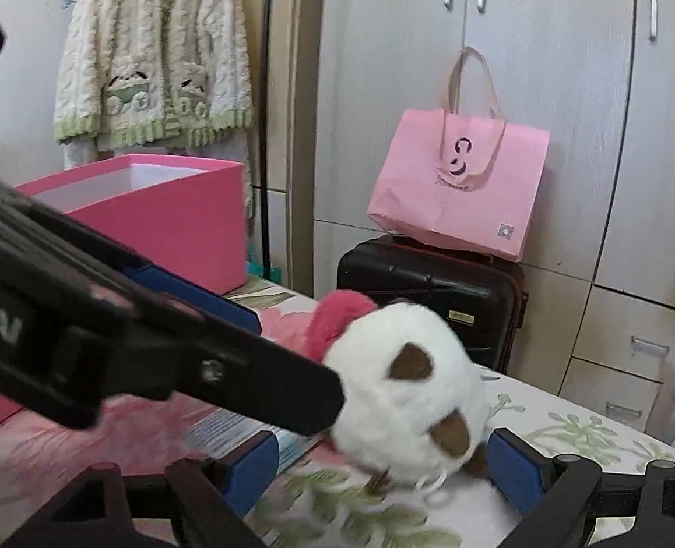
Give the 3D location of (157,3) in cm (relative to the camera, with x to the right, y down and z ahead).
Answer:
(-47.4, -71.2, 89.5)

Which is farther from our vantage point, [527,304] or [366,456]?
[527,304]

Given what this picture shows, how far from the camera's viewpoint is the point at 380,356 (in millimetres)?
180

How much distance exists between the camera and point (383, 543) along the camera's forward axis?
158 mm

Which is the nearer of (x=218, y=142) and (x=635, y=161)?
(x=635, y=161)

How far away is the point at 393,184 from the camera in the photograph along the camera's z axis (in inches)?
33.50

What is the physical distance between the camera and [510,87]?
2.572 feet

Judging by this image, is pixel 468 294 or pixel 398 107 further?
pixel 398 107

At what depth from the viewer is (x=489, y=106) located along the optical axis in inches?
32.32

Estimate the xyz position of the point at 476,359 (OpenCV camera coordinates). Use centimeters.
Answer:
(25.4, 15.4, 75.7)

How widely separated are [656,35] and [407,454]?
0.90 metres

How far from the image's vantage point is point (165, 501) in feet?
0.27

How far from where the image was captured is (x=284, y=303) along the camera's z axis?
356mm

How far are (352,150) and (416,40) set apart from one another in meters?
0.31

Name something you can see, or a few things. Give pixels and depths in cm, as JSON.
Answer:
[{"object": "pink box", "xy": [172, 219], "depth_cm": 30.3}, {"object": "white plush", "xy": [405, 388], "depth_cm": 16.9}, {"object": "floral bedspread", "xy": [376, 516], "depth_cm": 17.1}]

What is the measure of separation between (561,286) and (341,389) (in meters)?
0.89

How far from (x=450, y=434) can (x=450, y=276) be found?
0.63 m

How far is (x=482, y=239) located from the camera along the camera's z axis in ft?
2.46
